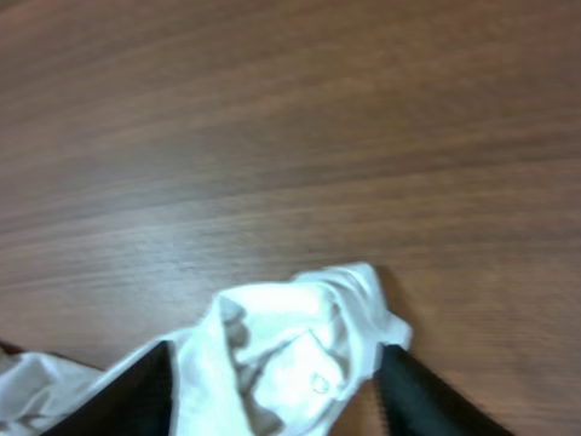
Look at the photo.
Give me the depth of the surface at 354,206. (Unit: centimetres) 22.3 centimetres
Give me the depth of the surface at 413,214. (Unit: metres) 0.210 metres
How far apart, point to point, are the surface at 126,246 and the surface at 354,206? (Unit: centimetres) 16.1 centimetres
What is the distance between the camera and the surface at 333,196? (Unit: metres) 0.228 metres
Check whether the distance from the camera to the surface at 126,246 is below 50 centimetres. yes
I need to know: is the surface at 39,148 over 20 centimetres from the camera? yes
